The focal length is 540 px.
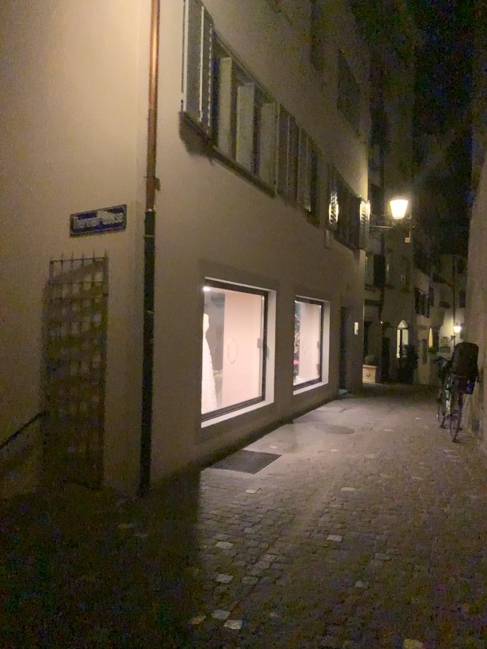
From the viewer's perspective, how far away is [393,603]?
300 centimetres

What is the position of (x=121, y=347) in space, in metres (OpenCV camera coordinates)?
(-1.06, 0.26, 4.74)

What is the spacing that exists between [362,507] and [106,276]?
2924 mm

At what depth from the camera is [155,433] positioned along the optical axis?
4.94 m

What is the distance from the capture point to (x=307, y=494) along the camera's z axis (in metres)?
4.76

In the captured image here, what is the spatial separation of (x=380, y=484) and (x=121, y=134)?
3.94m

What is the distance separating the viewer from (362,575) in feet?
10.9

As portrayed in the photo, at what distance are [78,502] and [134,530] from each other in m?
0.76

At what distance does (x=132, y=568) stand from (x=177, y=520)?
2.75 ft

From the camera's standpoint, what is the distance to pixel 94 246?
476 cm

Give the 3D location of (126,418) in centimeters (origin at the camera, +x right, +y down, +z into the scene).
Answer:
(-101, 88, 473)

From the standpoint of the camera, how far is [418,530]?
3992 millimetres

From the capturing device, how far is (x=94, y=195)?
4754 millimetres

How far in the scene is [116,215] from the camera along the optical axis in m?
4.73

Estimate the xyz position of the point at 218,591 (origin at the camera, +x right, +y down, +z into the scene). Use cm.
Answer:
(-14, 159, 315)

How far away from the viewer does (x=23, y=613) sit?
2803 mm
